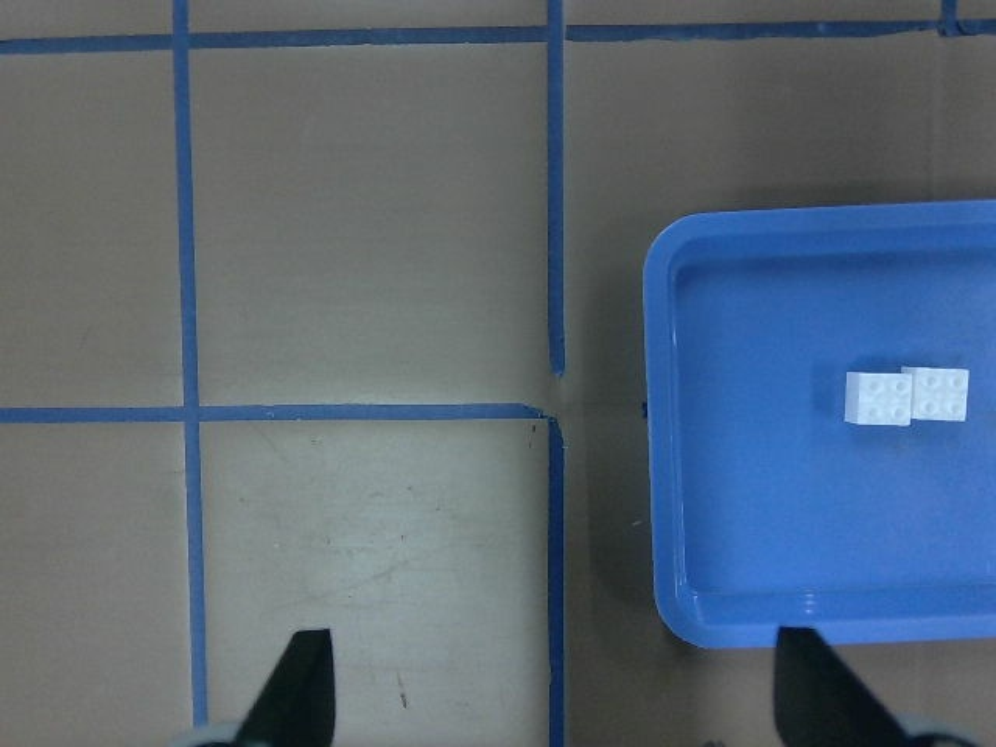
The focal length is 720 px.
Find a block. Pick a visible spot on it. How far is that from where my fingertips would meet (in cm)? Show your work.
Where the fingertips would meet: at (557, 635), depth ≈ 16.0 cm
Block: at (880, 397), depth ≈ 44.4 cm
Ahead = object depth - fingertip depth = 44.4 - 16.0 = 28.4 cm
Right of the fingertips ≈ 22.0 cm
Down from the fingertips ≈ -4.5 cm
Total distance = √(ahead² + right² + down²) = √(28.4² + 22.0² + (-4.5)²) = 36.2 cm
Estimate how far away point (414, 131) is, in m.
0.47
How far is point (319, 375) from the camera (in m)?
0.47
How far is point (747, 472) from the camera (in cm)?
46.9
